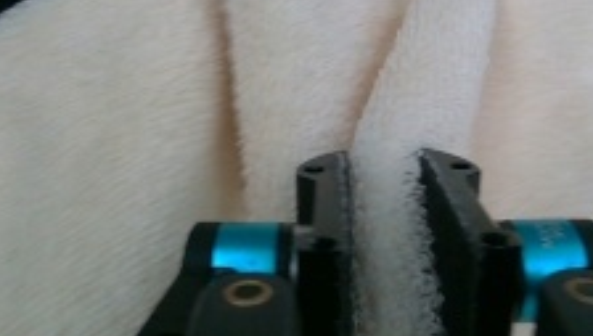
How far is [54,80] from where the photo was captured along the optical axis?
0.162 meters

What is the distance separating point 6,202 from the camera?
14.1 centimetres

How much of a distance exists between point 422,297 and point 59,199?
91mm

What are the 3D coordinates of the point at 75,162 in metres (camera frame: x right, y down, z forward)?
(-0.054, -0.001, 0.144)

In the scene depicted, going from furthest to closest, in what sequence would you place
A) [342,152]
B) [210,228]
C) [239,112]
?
[239,112]
[342,152]
[210,228]

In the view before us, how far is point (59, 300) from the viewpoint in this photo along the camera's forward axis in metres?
0.121

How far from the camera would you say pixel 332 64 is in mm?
133

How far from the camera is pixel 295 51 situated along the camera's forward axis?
5.26 inches

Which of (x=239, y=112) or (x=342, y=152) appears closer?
(x=342, y=152)

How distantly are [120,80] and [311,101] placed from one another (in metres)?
0.057

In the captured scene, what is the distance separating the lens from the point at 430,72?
124 mm

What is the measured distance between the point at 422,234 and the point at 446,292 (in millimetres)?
11

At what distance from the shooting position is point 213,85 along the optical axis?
146 millimetres

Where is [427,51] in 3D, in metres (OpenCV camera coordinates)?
(0.030, -0.026, 0.129)

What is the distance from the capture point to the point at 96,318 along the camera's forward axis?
0.116 m

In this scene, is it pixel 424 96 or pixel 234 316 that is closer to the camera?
pixel 234 316

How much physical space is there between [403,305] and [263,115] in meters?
0.056

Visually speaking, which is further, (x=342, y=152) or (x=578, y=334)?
(x=342, y=152)

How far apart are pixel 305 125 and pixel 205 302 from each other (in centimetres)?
6.4

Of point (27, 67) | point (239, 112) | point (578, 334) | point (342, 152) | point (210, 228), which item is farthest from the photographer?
point (27, 67)

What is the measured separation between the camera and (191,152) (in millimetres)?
138

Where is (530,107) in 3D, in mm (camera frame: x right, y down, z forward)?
(65, -17, 158)
